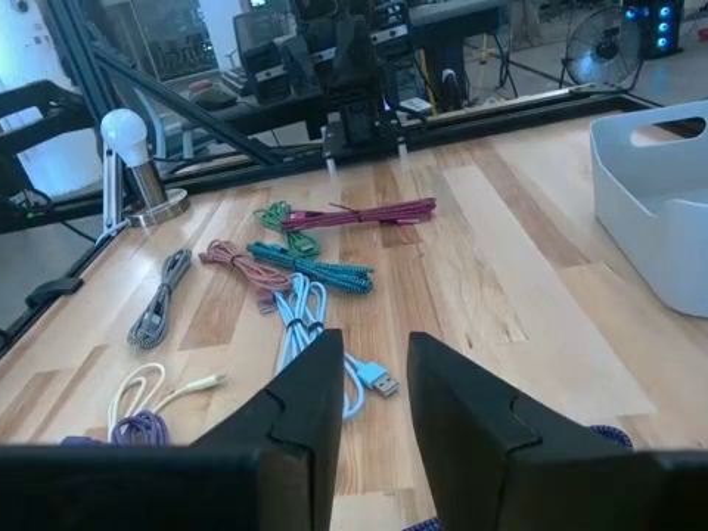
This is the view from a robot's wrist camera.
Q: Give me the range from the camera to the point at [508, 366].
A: roughly 31.1 cm
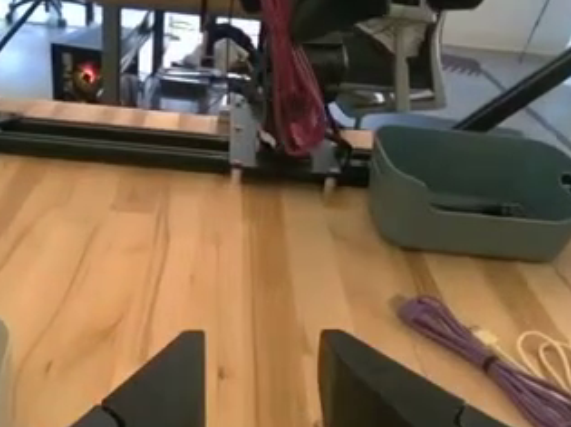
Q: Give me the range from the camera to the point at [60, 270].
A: roughly 47.8 cm
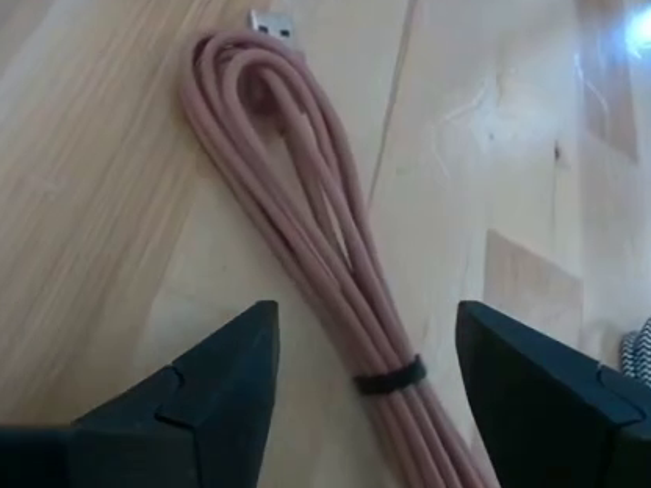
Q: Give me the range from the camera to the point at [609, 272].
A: roughly 18.7 cm
